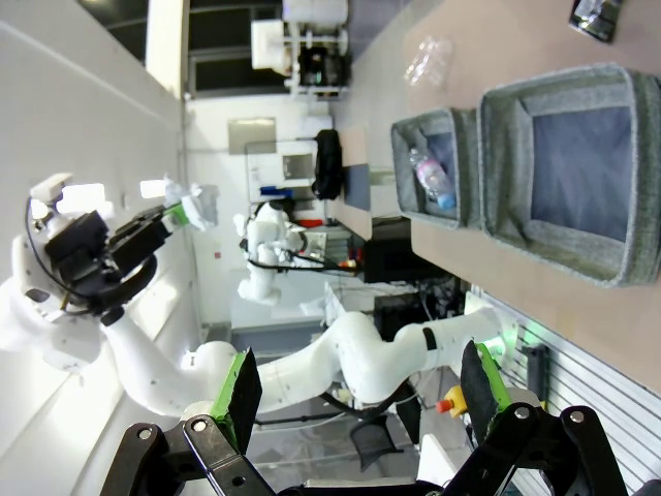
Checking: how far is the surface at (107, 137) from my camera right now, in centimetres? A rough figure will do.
Roughly 264 cm from the viewpoint.
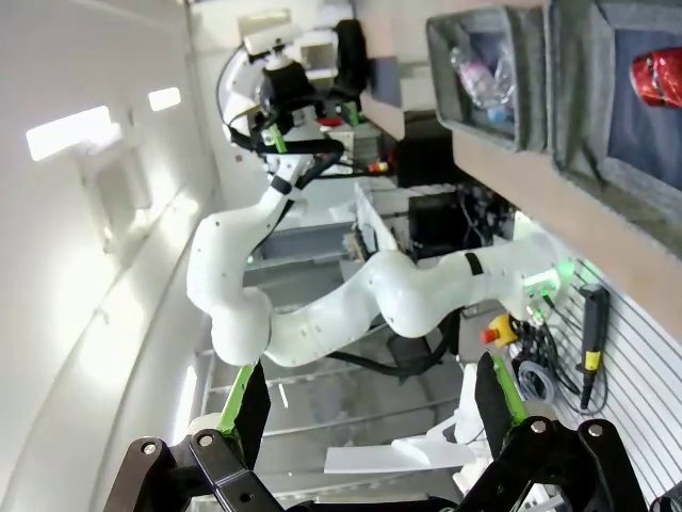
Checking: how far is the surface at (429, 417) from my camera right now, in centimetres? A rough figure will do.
Roughly 317 cm from the viewpoint.
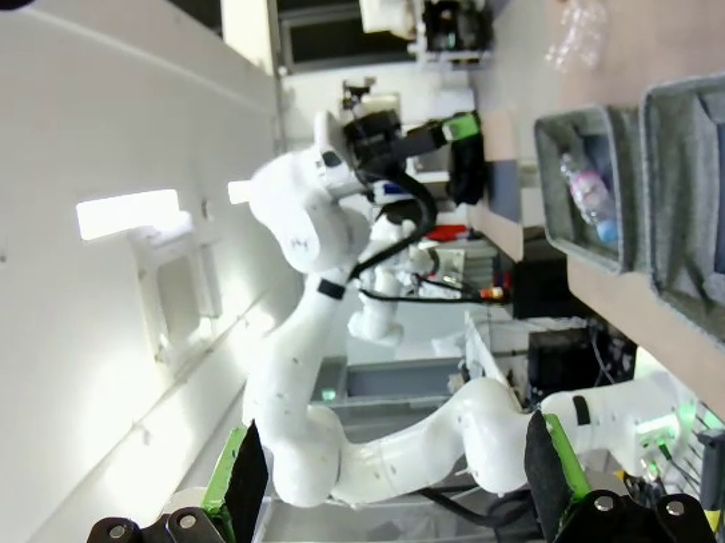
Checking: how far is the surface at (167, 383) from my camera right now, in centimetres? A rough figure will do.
Roughly 263 cm from the viewpoint.
